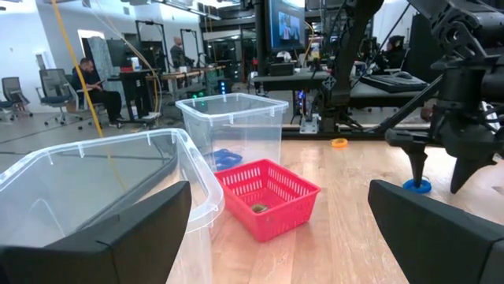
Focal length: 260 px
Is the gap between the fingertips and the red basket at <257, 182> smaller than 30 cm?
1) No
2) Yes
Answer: 1
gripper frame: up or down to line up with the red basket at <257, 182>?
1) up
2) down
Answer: 2
